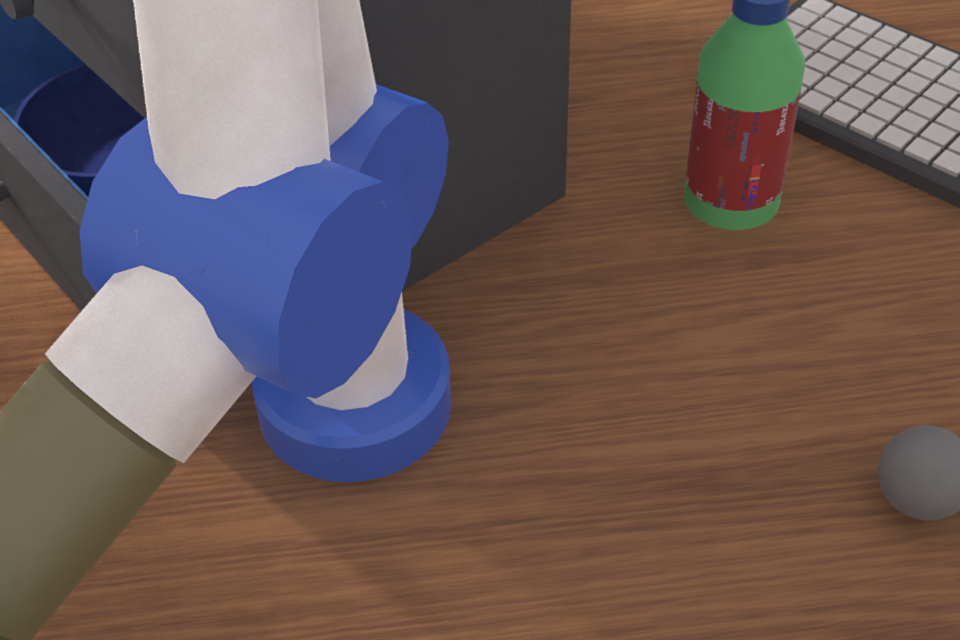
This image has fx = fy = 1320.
Tell me the distance from the viewpoint to the ball at (922, 472). Answer in cm. Just the number.
Answer:
61.1
Compute the depth of the bottle at (744, 116) in camera coordinates. Answer in cm. Just the number.
Answer:
72.7
Where along the depth axis is the spot at (654, 116), counting from the camera? Answer in cm. Just the number.
Answer:
86.4
The spot at (613, 215) — depth? Answer in cm. Just the number.
Answer:
79.8
